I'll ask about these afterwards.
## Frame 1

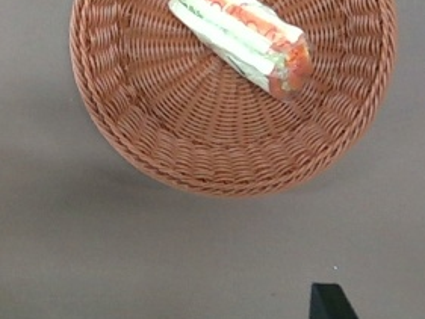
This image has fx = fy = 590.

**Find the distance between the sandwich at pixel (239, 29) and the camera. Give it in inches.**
19 inches

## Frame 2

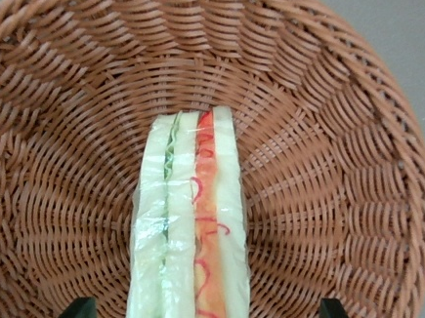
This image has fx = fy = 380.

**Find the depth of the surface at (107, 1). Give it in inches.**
8 inches

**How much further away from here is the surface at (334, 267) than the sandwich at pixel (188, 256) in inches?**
3 inches

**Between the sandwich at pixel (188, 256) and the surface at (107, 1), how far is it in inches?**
5 inches

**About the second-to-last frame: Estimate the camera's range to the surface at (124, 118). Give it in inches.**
22 inches

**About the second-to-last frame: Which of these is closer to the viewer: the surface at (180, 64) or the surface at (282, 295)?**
the surface at (180, 64)

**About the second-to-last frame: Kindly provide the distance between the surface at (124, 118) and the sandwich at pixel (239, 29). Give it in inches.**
6 inches

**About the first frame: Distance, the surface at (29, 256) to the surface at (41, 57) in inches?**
9 inches

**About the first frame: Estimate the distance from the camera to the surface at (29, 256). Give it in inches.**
25 inches

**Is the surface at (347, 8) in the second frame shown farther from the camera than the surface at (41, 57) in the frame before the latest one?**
no

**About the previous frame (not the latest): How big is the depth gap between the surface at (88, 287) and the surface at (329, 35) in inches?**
4 inches

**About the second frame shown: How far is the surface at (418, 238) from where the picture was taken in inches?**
8 inches

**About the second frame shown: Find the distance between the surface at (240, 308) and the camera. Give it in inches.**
6 inches

